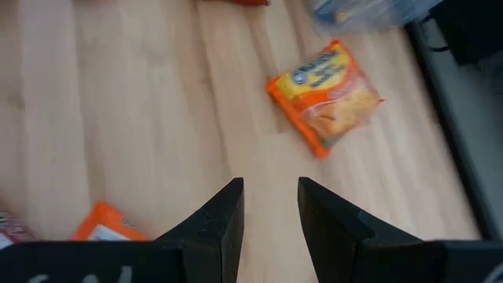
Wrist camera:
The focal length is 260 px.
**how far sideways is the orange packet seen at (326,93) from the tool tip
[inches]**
right: 3.4

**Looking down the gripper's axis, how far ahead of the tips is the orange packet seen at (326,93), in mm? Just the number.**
230

